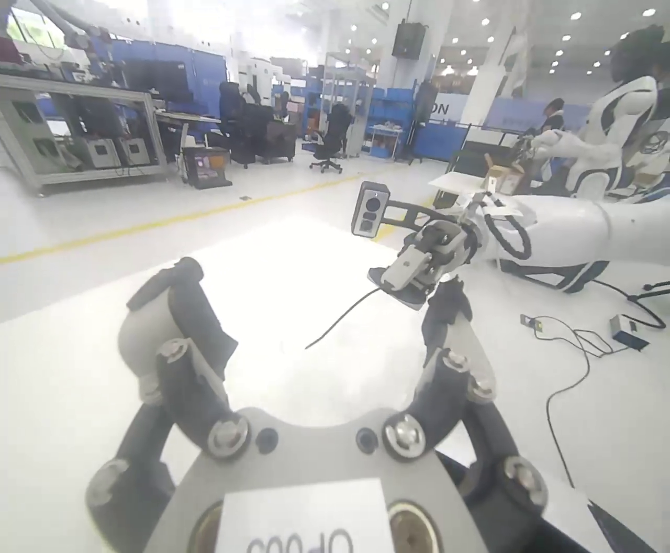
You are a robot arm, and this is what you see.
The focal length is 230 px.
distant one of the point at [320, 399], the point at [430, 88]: point at [430, 88]
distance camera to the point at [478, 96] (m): 6.1
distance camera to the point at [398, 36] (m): 5.4
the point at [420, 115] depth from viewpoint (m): 6.0
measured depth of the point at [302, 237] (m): 0.8
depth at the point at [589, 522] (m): 0.5
